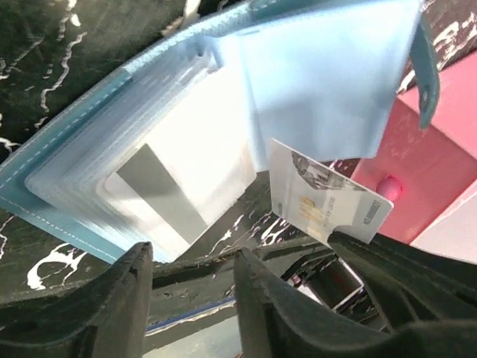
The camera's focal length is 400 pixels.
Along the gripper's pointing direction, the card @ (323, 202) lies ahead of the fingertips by 0.03 meters.
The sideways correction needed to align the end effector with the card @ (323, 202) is 0.06 meters to the right.
